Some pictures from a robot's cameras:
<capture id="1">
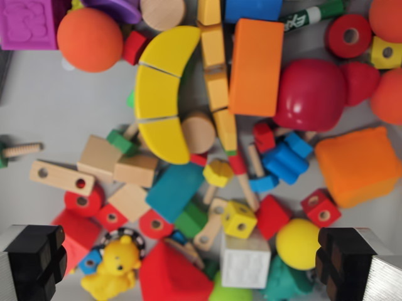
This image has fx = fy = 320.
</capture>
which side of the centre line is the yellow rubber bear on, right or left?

left

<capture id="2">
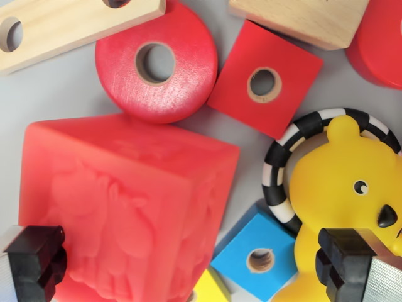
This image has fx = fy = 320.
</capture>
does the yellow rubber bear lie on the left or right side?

right

